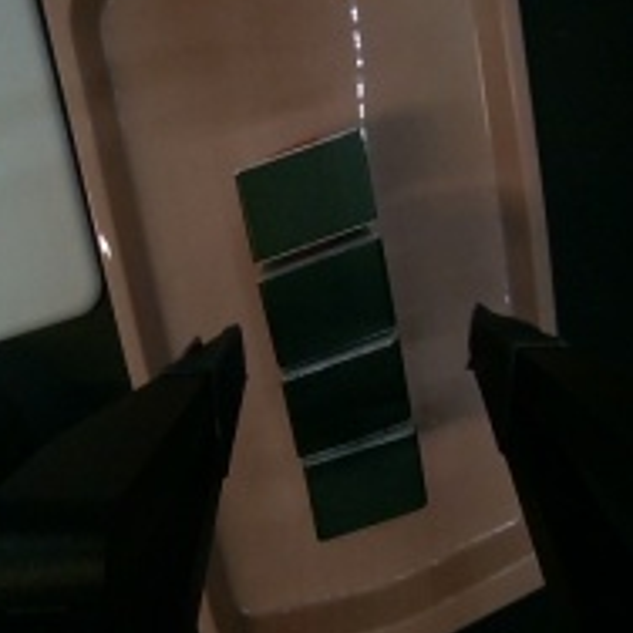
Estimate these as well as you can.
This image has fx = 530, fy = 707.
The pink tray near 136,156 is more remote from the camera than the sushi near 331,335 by 2.9 centimeters.
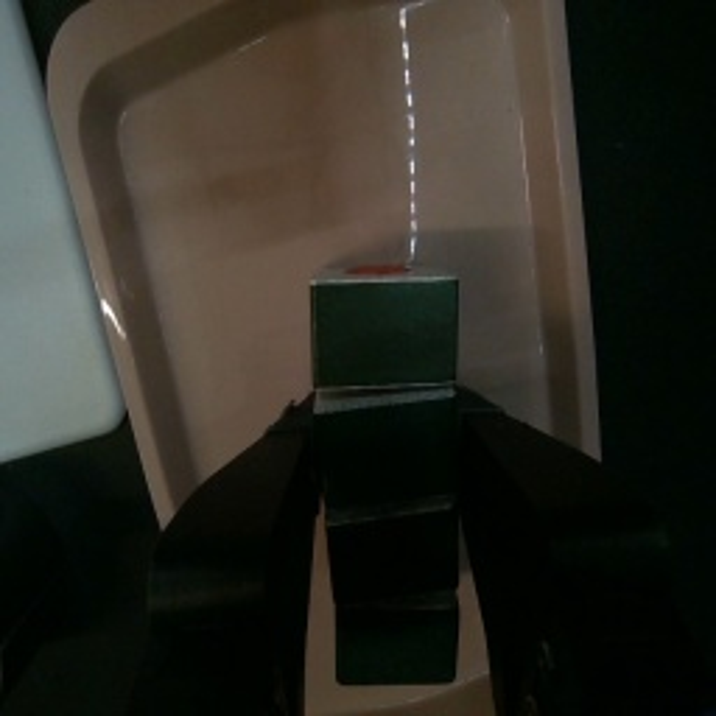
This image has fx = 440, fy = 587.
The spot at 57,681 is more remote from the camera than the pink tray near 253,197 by 2.8 centimeters.
